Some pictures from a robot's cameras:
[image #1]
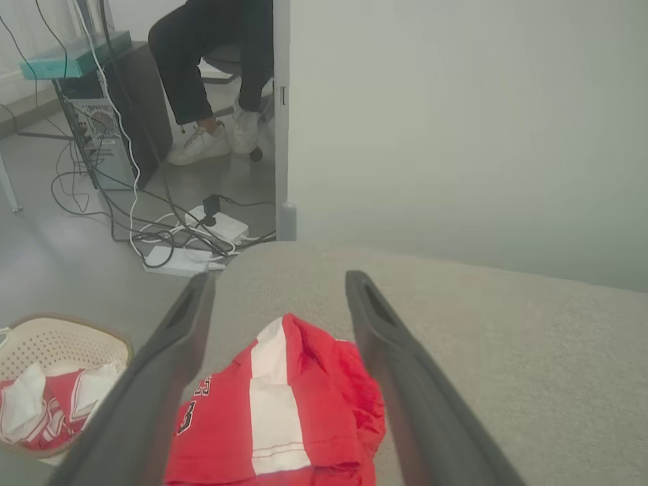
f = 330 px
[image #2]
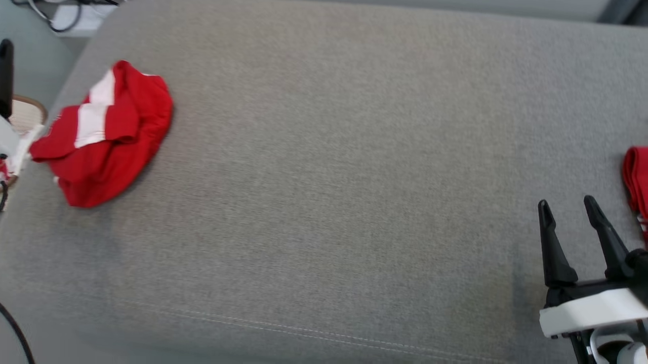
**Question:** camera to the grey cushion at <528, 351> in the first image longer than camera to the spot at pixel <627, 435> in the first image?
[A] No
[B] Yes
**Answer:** [B] Yes

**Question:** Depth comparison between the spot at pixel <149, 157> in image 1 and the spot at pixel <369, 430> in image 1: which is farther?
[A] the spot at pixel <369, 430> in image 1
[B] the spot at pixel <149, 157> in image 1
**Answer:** [B] the spot at pixel <149, 157> in image 1

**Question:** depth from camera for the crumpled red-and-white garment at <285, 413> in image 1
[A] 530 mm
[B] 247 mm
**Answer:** [B] 247 mm

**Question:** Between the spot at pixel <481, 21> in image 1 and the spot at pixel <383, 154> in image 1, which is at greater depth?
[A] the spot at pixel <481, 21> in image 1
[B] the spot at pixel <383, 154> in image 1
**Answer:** [B] the spot at pixel <383, 154> in image 1

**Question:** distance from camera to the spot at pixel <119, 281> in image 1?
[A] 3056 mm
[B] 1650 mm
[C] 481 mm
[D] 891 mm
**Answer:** [D] 891 mm

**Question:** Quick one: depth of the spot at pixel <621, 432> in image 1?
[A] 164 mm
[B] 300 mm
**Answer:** [B] 300 mm

